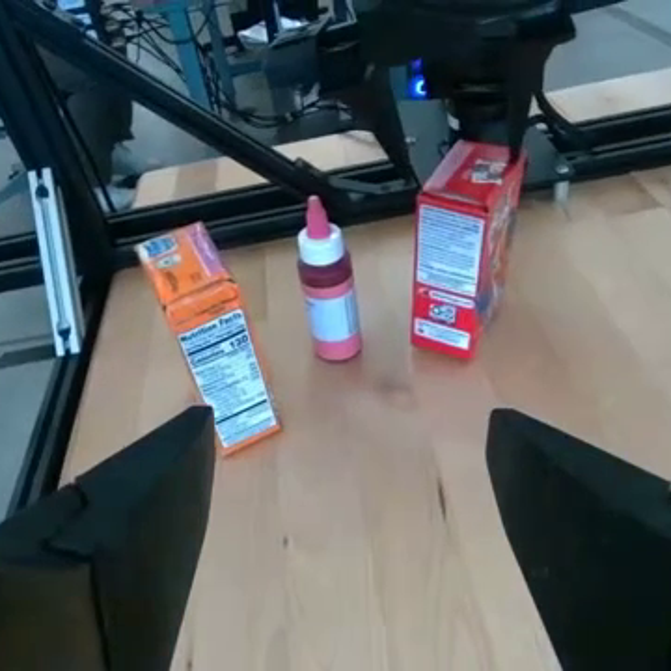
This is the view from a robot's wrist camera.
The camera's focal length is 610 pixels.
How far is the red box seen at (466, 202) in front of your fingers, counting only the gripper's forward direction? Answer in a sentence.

The axial distance from the jaws to the red box seen at (466, 202) is 0.232 meters.

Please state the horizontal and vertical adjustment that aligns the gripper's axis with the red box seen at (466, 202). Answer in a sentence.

In the plane normal to the approach direction, the tool must move to align with the red box seen at (466, 202) by 0.078 meters to the right and 0.007 meters up.

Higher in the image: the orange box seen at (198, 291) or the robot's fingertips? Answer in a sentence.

In the image, the orange box seen at (198, 291) appears higher than the robot's fingertips.

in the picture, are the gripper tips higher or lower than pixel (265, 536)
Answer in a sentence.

The gripper tips are higher in the picture.

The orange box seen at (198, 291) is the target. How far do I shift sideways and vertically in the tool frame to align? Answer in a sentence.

The in-plane displacement from the gripper axis to the orange box seen at (198, 291) amounts to 0.062 meters to the left and 0.033 meters down.

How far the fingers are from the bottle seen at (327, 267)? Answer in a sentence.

The gap from the gripper tips to the bottle seen at (327, 267) is around 0.269 meters.

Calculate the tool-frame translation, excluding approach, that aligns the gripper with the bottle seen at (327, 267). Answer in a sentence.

The sideways and vertical offset from the gripper's axis to the bottle seen at (327, 267) is 0.005 meters to the right and 0.038 meters down.

